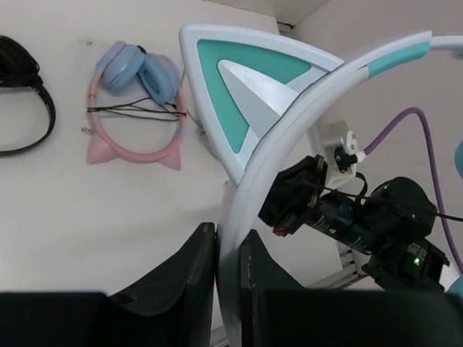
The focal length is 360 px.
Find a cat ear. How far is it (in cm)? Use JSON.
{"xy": [100, 152], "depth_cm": 58.9}
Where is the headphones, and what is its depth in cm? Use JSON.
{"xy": [0, 55], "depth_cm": 48.8}
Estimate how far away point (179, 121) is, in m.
0.691
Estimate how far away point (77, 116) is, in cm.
59.3
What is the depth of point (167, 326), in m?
0.057
